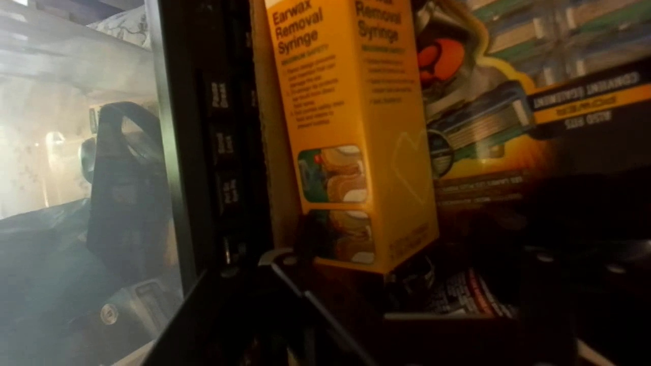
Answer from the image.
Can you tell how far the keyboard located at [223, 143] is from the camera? Around 14.3 centimeters.
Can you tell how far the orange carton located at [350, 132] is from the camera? Around 13.5 centimeters.
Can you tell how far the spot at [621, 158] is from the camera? Around 12.3 centimeters.
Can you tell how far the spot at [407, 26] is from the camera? Around 15.2 centimeters.
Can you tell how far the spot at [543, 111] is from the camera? Around 13.4 centimeters.
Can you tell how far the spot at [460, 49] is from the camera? Around 14.8 centimeters.
